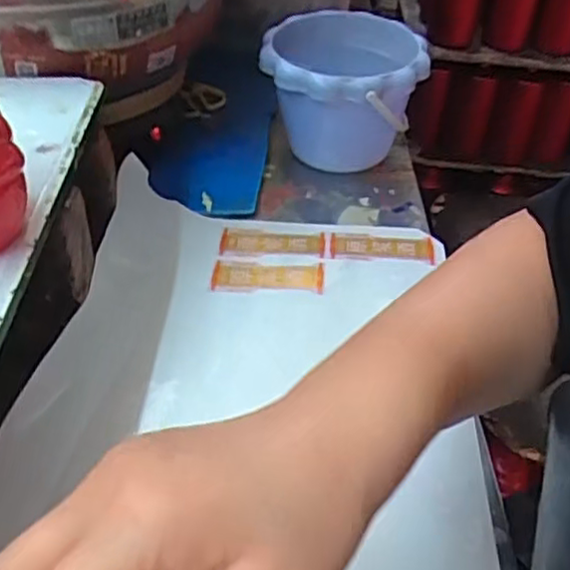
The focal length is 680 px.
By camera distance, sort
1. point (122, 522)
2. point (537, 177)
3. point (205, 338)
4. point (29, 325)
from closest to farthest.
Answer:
point (122, 522) < point (29, 325) < point (205, 338) < point (537, 177)

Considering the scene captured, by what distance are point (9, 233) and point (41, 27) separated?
0.630 feet

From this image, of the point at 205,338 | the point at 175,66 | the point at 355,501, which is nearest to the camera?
the point at 355,501

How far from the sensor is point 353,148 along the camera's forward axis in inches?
25.98

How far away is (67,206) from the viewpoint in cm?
43.6

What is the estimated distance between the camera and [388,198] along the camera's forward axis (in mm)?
651

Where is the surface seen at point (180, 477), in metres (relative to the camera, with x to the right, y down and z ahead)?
(-0.030, 0.056, 0.199)

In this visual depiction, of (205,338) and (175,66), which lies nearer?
(205,338)

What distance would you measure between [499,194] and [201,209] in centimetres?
90.7

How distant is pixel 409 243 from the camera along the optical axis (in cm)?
60.2

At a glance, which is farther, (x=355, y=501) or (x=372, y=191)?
(x=372, y=191)

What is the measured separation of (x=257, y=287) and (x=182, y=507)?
1.212 feet

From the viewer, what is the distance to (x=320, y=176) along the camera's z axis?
0.682 metres

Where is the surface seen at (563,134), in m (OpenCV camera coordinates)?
(0.576, -0.313, 1.385)

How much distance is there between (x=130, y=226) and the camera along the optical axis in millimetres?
546

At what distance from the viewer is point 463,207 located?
1324mm

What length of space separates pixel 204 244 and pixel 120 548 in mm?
418

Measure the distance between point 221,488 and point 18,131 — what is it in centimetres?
35.1

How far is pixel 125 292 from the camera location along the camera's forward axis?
51.9cm

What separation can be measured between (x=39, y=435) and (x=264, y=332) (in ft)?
0.576

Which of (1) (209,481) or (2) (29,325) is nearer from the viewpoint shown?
(1) (209,481)

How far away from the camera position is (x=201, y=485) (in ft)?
0.647

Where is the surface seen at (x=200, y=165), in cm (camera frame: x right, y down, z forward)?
(-7.9, -11.2, 65.5)
